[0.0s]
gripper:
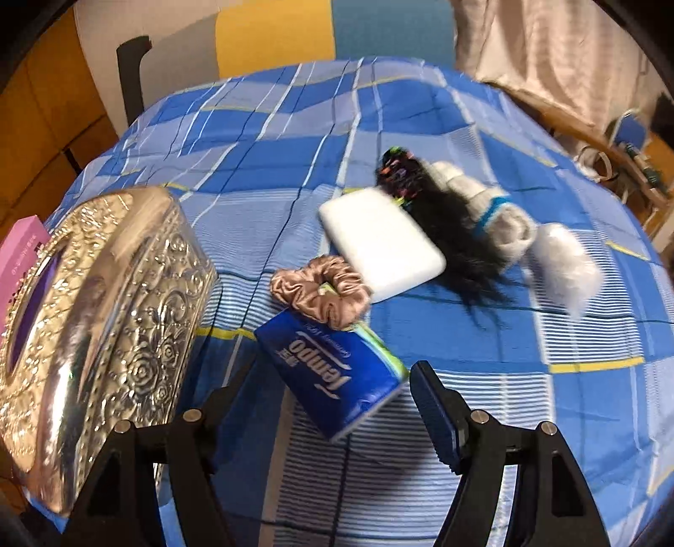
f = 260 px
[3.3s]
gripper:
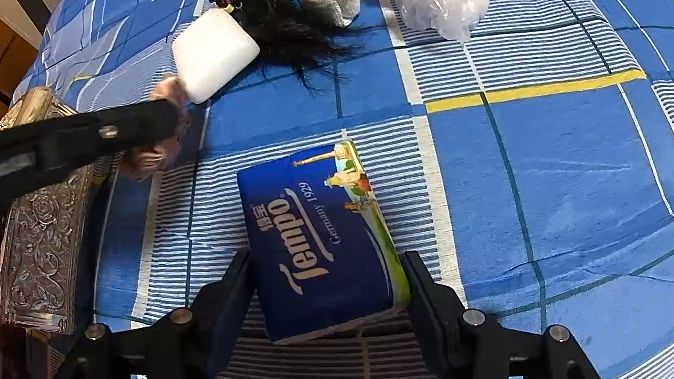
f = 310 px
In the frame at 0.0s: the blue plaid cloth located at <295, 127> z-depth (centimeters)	38.6
